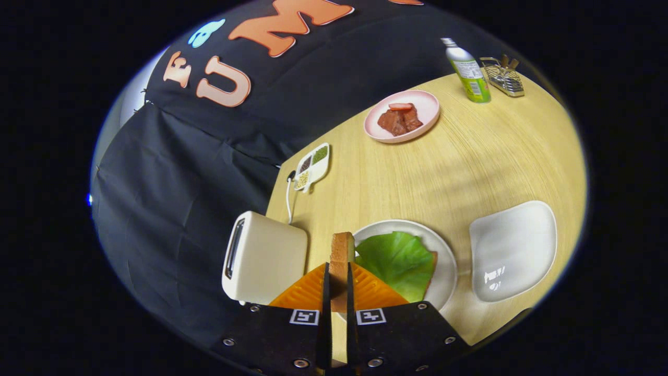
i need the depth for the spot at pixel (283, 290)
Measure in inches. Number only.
11.1
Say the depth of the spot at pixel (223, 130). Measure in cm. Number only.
79.1
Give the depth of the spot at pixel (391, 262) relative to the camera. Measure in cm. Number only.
20.2
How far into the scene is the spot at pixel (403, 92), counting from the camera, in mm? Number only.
370
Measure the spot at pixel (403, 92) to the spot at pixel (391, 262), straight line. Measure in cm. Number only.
47.5
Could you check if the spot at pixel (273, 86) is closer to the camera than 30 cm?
no
